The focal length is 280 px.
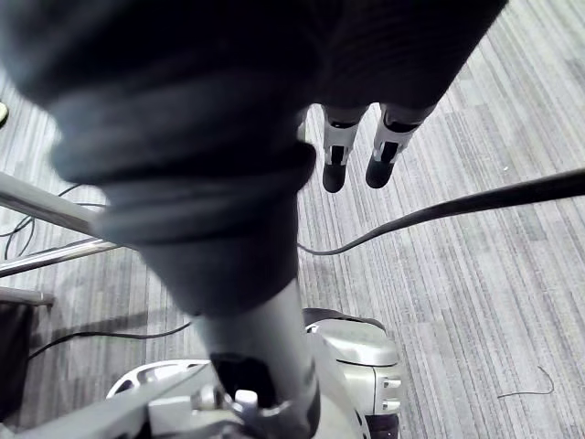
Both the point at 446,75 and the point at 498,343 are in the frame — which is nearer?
the point at 446,75

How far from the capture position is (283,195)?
0.072 meters

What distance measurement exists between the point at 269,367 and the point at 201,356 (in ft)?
1.945

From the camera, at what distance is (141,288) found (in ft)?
2.283

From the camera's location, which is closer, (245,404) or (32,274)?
(245,404)

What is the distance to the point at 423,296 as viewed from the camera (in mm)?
561

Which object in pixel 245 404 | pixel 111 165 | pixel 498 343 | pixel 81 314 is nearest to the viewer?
pixel 111 165

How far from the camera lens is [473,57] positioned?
2.267ft

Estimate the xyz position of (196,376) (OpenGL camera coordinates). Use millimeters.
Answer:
(-35, -57, -107)

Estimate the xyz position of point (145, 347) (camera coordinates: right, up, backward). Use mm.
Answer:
(-324, -272, -638)

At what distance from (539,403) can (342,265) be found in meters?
0.413

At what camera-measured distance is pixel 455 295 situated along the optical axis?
547 millimetres

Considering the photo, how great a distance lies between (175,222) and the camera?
64 millimetres

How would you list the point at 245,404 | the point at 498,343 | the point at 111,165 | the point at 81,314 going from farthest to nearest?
1. the point at 81,314
2. the point at 498,343
3. the point at 245,404
4. the point at 111,165

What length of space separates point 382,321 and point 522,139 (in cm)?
51.0

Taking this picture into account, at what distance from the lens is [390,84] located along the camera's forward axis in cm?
7.6

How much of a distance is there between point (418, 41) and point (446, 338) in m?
0.599

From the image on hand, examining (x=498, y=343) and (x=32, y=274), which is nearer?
(x=498, y=343)

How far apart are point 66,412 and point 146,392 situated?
31.77 inches

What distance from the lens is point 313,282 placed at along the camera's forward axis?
620mm

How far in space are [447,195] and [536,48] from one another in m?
0.456

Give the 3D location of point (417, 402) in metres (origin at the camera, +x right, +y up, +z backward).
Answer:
(0.244, -0.319, -0.506)

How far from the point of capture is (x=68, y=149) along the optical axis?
64mm
